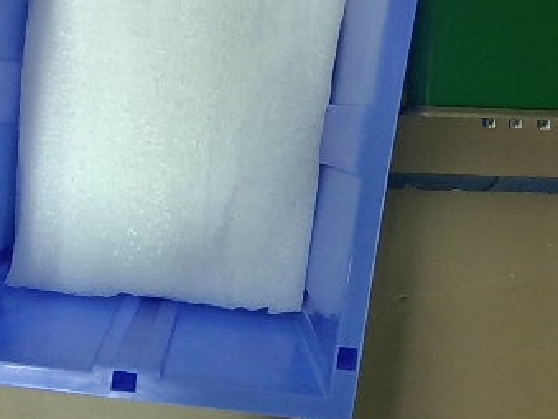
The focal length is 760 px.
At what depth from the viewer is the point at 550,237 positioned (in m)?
0.48

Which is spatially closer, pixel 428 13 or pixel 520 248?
pixel 428 13

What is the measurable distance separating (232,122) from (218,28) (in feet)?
0.17

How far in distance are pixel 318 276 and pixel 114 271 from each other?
11.6 cm

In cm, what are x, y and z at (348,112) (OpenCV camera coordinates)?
(3.3, -4.6, 36.5)

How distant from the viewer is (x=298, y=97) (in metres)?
0.42

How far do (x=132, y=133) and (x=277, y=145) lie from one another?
8.0 centimetres

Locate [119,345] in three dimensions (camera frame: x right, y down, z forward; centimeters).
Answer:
(-7.5, 6.4, 35.6)

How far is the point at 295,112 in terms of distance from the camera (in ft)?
1.39

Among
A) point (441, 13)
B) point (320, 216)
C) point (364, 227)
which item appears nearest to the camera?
point (364, 227)

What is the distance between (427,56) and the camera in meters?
0.39

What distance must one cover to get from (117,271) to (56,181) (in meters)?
0.06

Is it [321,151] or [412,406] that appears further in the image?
[412,406]

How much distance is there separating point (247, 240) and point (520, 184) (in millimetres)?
174

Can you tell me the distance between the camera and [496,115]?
1.286ft

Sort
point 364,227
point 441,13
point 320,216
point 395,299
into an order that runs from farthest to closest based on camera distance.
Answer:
1. point 395,299
2. point 320,216
3. point 441,13
4. point 364,227

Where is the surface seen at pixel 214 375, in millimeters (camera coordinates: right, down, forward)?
(-29, 75, 341)

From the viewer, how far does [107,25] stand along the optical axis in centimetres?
41.0

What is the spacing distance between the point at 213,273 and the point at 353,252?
0.12m

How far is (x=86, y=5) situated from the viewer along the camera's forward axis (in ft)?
1.34

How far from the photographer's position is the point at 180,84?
41.7 cm

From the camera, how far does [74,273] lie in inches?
16.62

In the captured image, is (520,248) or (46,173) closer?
(46,173)
